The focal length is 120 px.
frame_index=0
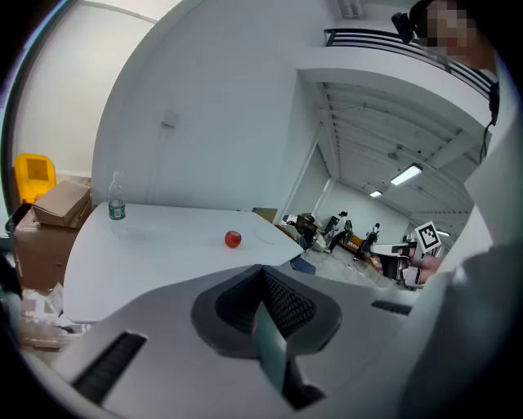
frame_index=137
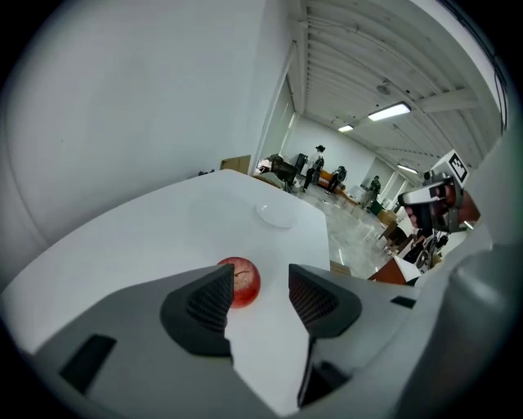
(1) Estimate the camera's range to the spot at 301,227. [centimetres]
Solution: 42.0
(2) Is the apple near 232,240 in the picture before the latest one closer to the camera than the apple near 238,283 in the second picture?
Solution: No.
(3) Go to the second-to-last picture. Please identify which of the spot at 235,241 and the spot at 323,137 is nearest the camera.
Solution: spot at 235,241
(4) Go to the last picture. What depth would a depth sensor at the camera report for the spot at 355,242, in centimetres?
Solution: 241.7
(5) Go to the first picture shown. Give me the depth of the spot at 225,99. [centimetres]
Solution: 64.1
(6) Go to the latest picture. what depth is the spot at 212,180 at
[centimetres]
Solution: 51.9
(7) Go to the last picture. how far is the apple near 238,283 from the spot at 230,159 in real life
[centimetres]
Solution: 102.4
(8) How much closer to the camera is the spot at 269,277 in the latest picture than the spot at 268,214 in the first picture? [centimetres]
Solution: 154.3
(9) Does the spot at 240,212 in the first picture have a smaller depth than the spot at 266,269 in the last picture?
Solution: No.
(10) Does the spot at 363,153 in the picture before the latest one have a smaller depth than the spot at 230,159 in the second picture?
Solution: No.
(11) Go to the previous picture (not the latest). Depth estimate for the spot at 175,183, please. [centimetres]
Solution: 67.9
